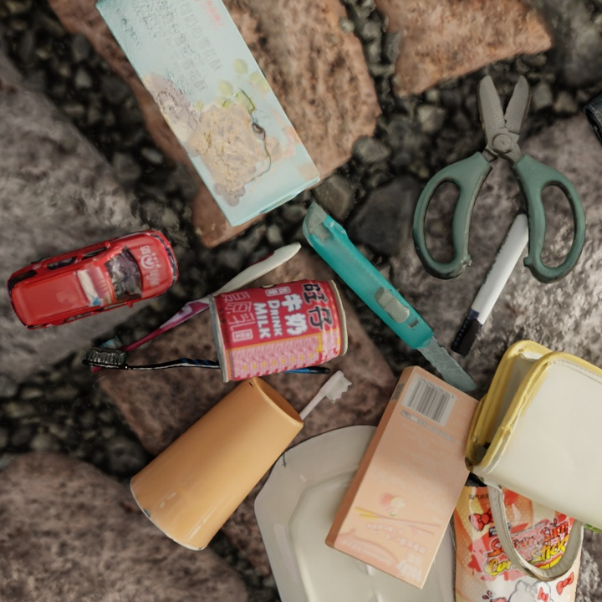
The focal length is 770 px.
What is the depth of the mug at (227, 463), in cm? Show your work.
Edge pixels: (279, 393), (156, 527)
True span across the line of sight ~ 14.1 cm
Apparent span = sqrt((279 - 156)**2 + (527 - 393)**2) = 182 px
Depth = focal length * true span / apparent span = 770 * 14.1 / 182 = 59.7 cm
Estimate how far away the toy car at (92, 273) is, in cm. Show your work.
Edge pixels: (10, 303), (175, 258)
True span across the line of sight ~ 12.5 cm
Apparent span = sqrt((175 - 10)**2 + (303 - 258)**2) = 171 px
Depth = focal length * true span / apparent span = 770 * 12.5 / 171 = 56.3 cm
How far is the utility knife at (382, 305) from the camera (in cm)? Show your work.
Edge pixels: (306, 214), (471, 392)
True span across the line of sight ~ 19.7 cm
Apparent span = sqrt((471 - 306)**2 + (392 - 214)**2) = 243 px
Depth = focal length * true span / apparent span = 770 * 19.7 / 243 = 62.4 cm
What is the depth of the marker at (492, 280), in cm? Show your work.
Edge pixels: (527, 218), (460, 355)
True span across the line of sight ~ 12.5 cm
Apparent span = sqrt((527 - 460)**2 + (355 - 218)**2) = 153 px
Depth = focal length * true span / apparent span = 770 * 12.5 / 153 = 62.9 cm
